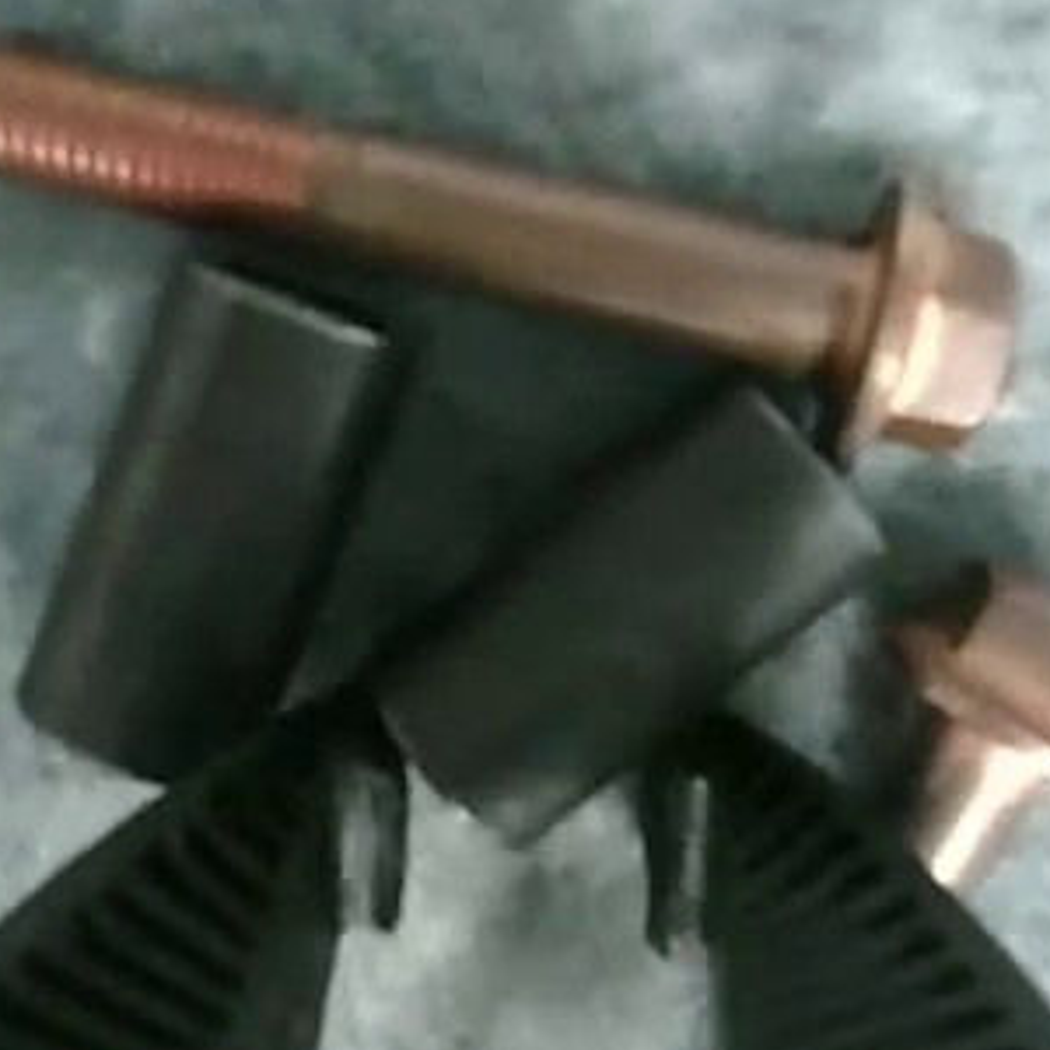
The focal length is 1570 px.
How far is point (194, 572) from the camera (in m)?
0.118
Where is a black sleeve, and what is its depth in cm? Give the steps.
Position in the image: (621, 610)
Edge pixels: (427, 774), (820, 460)
Span in pixels = sqrt((820 - 427)**2 + (774 - 460)**2) = 503 px
True span ~ 3.8 cm
Distance = focal length * true span / span in pixels = 1570 * 3.8 / 503 = 11.9 cm
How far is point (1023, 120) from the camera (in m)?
0.122
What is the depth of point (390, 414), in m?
0.120
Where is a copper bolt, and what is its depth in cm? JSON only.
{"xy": [488, 236], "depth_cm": 11.5}
